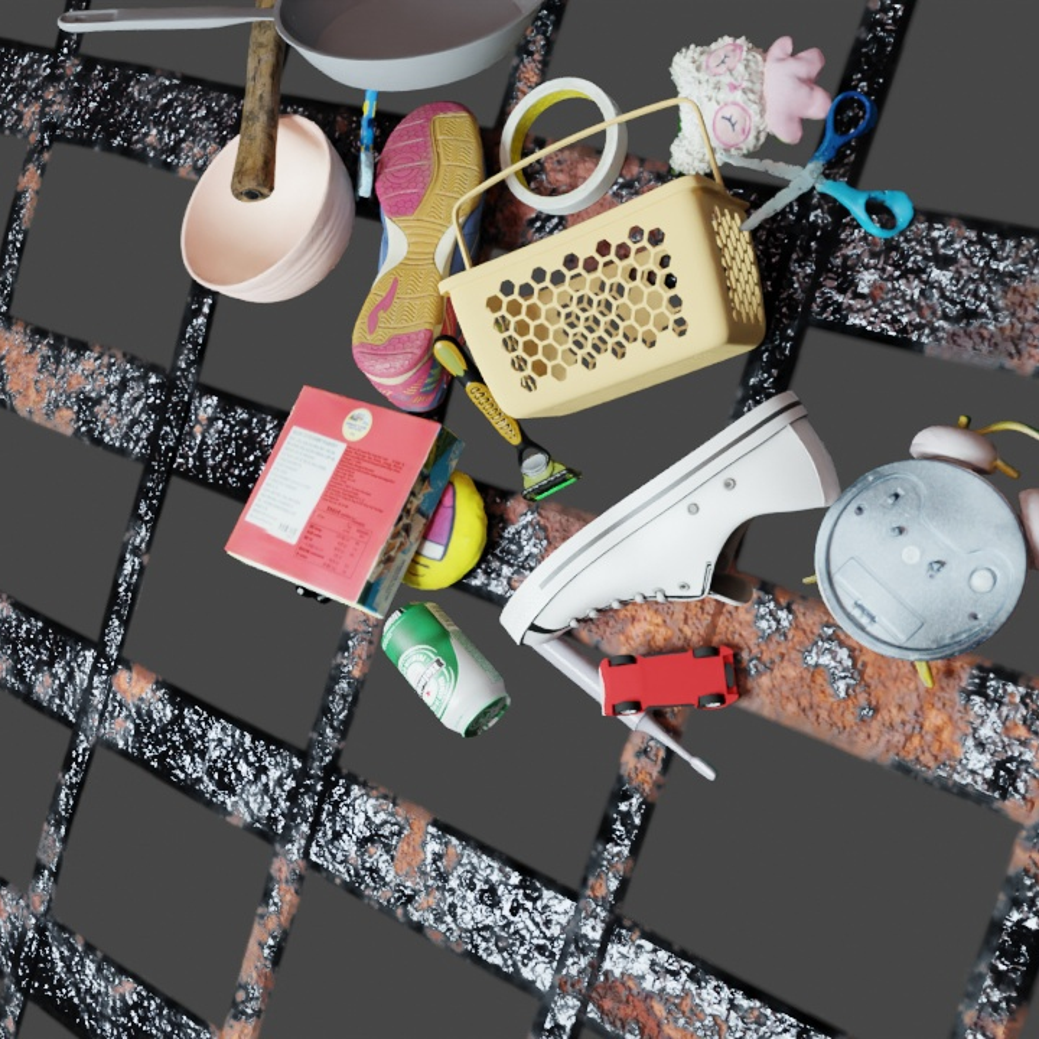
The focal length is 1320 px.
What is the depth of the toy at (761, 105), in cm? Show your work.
Edge pixels: (679, 108), (830, 108)
Real span parallel to the image plane ≈ 9.9 cm
Span in pixels = 830 - 679 = 151 px
Depth = focal length * real span / span in pixels = 1320 * 9.9 / 151 = 86.5 cm
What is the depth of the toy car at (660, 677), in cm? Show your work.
Edge pixels: (603, 688), (736, 675)
Real span parallel to the image plane ≈ 8.9 cm
Span in pixels = sqrt((736 - 603)^2 + (688 - 675)^2) = 134 px
Depth = focal length * real span / span in pixels = 1320 * 8.9 / 134 = 87.7 cm
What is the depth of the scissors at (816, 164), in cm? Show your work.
Edge pixels: (722, 164), (875, 105)
Real span parallel to the image plane ≈ 10.3 cm
Span in pixels = sqrt((875 - 722)^2 + (164 - 105)^2) = 164 px
Depth = focal length * real span / span in pixels = 1320 * 10.3 / 164 = 82.9 cm
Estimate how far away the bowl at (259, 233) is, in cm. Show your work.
Edge pixels: (282, 114), (281, 302)
Real span parallel to the image plane ≈ 14.7 cm
Span in pixels = sqrt((282 - 281)^2 + (302 - 114)^2) = 188 px
Depth = focal length * real span / span in pixels = 1320 * 14.7 / 188 = 103.2 cm
